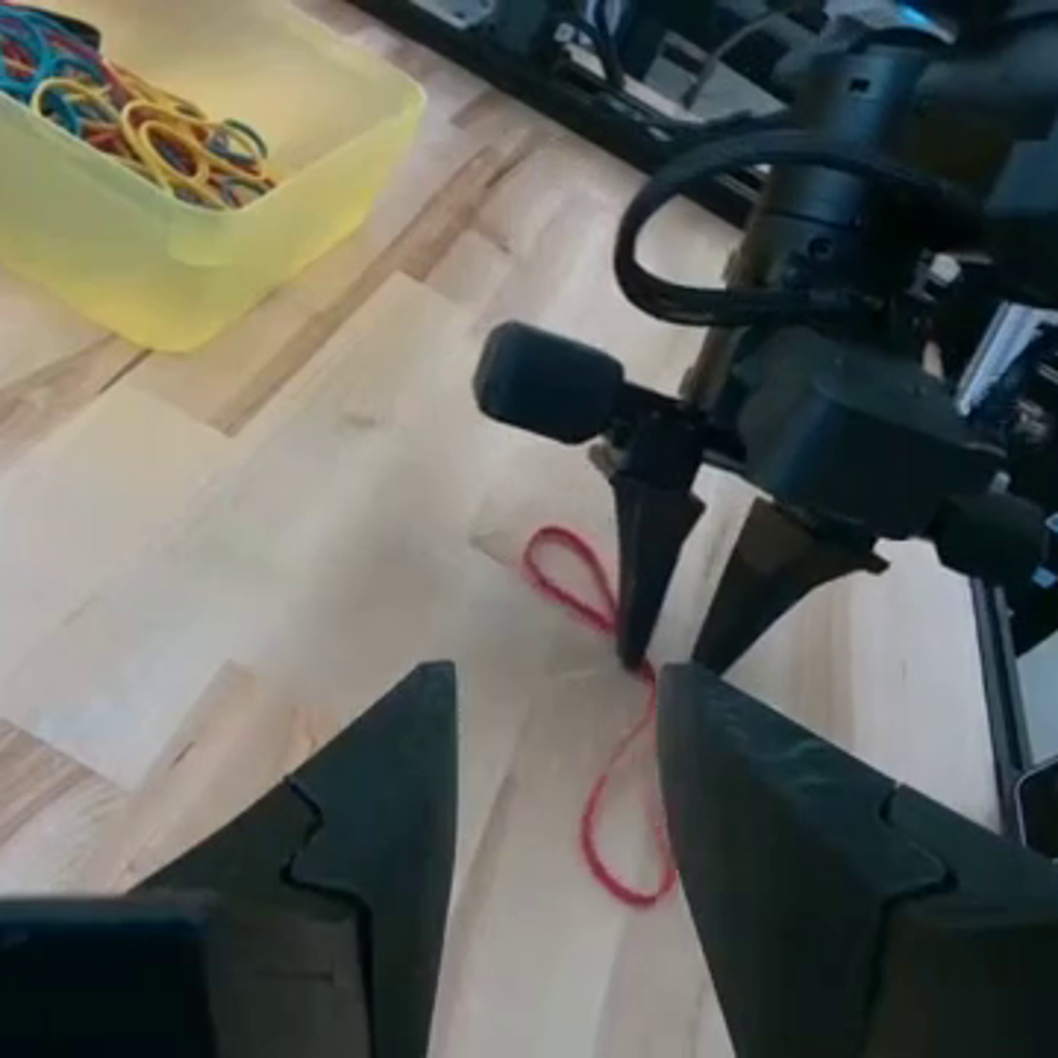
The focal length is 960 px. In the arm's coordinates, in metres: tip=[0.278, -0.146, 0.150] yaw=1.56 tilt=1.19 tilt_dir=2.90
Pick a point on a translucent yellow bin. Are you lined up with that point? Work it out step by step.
Translucent yellow bin: at (163, 265)
Going straight down, the gripper lands at: (189, 1057)
Error right in the image: about -0.066 m
Error up in the image: about 0.220 m
Image right, in the arm's axes = (cos(yaw), sin(yaw)) = (cos(1.56), sin(1.56)) = (0.011, 1.000)
Image up, in the arm's axes = (-sin(yaw), cos(yaw)) = (-1.000, 0.011)
Move = error right * image right + error up * image up = -0.066 * (0.011, 1.000) + 0.220 * (-1.000, 0.011) = (-0.221, -0.064) m
New position = tip + move = (0.278, -0.146) + (-0.221, -0.064) = (0.057, -0.210) m
Length of the move = sqrt((-0.221)^2 + (-0.064)^2) = 0.230 m
Lined up (within 0.02 m)? 0.230 >= 0.02, so no
